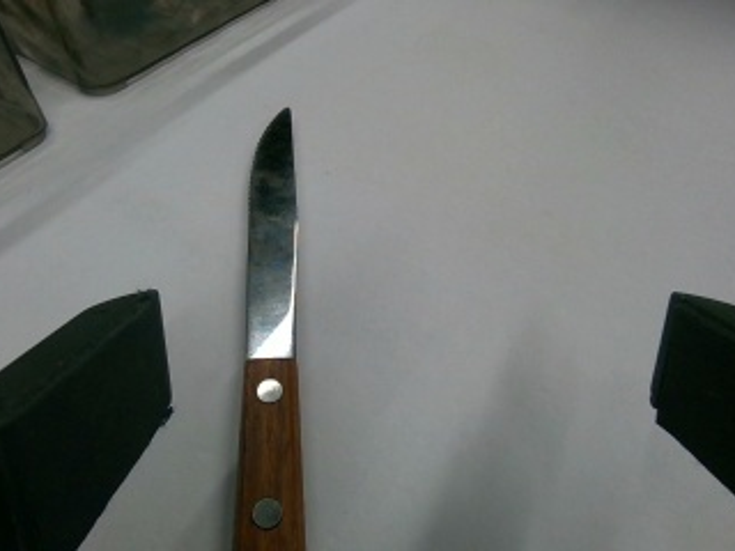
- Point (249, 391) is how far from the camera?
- 12.1cm
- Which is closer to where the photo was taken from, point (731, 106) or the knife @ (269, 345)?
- the knife @ (269, 345)
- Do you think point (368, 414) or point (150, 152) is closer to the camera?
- point (368, 414)
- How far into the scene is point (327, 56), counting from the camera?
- 22.7cm
